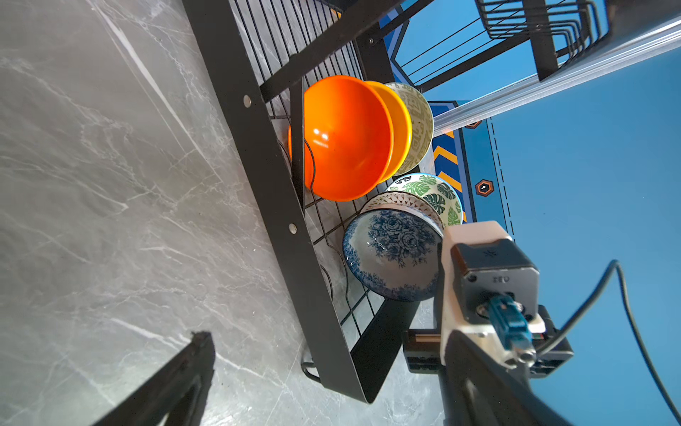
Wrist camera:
Operator: Looking at the image, is the orange bowl at 348,125 situated on the gripper's left or right?
Robot: right
Operator: What's the camera depth reading for the orange bowl at 348,125 in millimetres?
Robot: about 253 millimetres
